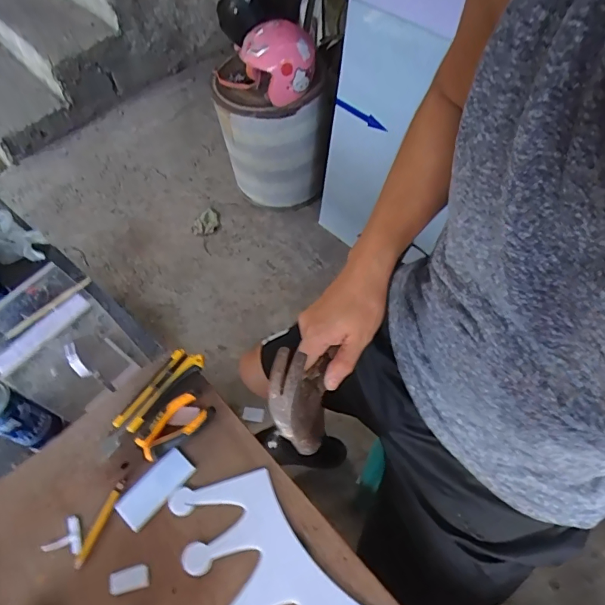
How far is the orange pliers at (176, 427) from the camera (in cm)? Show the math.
Edge pixels: (144, 459), (200, 406)
Physical span across the view ≈ 9.7 cm
Span in pixels = √((200 - 144)² + (459 - 406)²) = 77 px
Focal length ≈ 440 px
Distance from the camera = focal length · physical span / span in pixels = 440 · 9.7 / 77 = 55.4 cm
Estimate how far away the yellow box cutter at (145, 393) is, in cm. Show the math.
Edge pixels: (183, 349), (115, 428)
Physical span across the view ≈ 13.7 cm
Span in pixels = √((183 - 115)² + (428 - 349)²) = 104 px
Distance from the camera = focal length · physical span / span in pixels = 440 · 13.7 / 104 = 58.0 cm
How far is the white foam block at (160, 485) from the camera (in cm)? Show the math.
Edge pixels: (185, 456), (123, 520)
Physical span across the view ≈ 10.6 cm
Span in pixels = √((185 - 123)² + (520 - 456)²) = 89 px
Distance from the camera = focal length · physical span / span in pixels = 440 · 10.6 / 89 = 52.4 cm
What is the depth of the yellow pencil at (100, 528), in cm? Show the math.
Edge pixels: (123, 478), (75, 568)
Physical span across the view ≈ 11.8 cm
Span in pixels = √((123 - 75)² + (568 - 478)²) = 102 px
Distance from the camera = focal length · physical span / span in pixels = 440 · 11.8 / 102 = 50.9 cm
